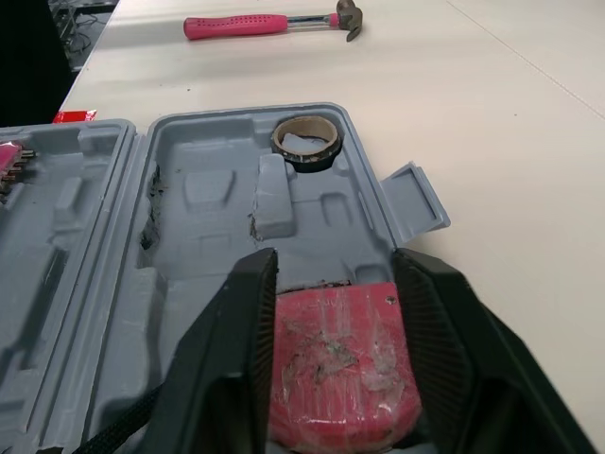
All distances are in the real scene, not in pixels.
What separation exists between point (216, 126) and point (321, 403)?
0.585 ft

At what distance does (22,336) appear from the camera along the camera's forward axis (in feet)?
0.446

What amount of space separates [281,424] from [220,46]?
343 mm

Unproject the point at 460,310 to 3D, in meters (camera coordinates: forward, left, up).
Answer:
(0.067, -0.029, -0.015)

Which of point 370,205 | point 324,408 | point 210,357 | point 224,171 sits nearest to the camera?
point 210,357

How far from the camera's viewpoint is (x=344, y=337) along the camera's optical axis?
0.435 feet

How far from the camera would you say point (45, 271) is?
0.156 meters

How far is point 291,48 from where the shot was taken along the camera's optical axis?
34.0 centimetres

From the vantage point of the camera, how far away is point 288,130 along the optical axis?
229 mm

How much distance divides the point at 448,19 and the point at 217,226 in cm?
36.7

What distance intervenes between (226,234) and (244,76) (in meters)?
0.181

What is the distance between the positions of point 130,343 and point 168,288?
0.027 meters

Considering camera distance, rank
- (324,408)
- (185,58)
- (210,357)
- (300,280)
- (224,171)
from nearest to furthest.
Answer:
(210,357) < (324,408) < (300,280) < (224,171) < (185,58)

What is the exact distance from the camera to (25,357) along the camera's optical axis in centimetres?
13.3

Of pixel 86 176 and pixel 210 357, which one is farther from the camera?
pixel 86 176

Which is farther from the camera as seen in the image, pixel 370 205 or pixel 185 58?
pixel 185 58

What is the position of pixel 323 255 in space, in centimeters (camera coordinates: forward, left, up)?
(16.5, -1.0, -1.2)

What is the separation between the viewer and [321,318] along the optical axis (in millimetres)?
137

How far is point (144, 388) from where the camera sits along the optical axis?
0.125 meters

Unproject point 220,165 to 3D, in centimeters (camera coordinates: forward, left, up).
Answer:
(21.4, 4.7, 3.7)

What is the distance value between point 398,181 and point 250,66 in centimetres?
20.3

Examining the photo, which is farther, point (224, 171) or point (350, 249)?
point (224, 171)

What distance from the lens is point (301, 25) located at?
367 millimetres
